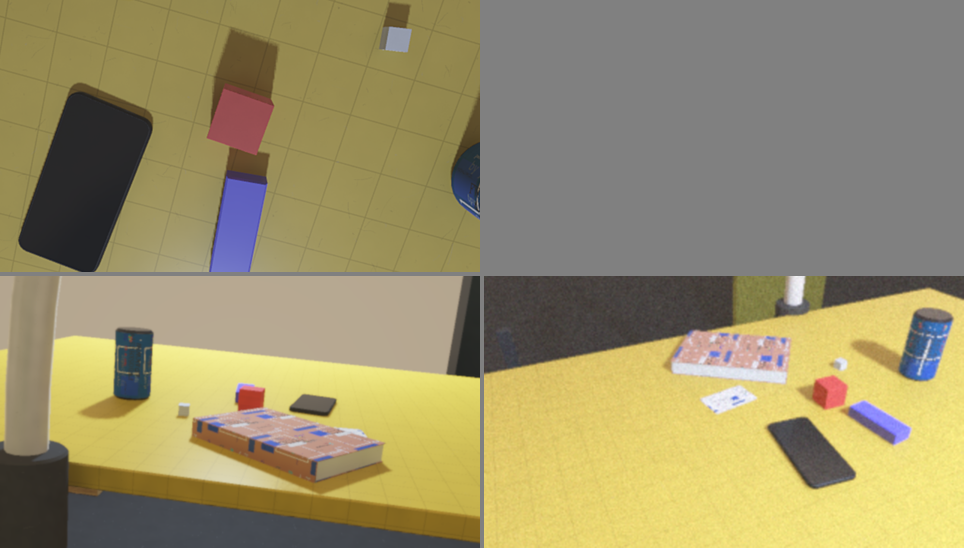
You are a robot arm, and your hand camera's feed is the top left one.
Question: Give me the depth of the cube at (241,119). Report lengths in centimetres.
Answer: 34.5 cm.

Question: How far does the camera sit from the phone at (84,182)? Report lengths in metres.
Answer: 0.387 m.

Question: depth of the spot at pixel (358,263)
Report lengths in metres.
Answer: 0.411 m.

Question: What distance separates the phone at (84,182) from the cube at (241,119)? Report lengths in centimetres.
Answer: 14.5 cm.

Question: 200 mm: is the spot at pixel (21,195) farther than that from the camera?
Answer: Yes.

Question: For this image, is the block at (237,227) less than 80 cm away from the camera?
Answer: Yes.

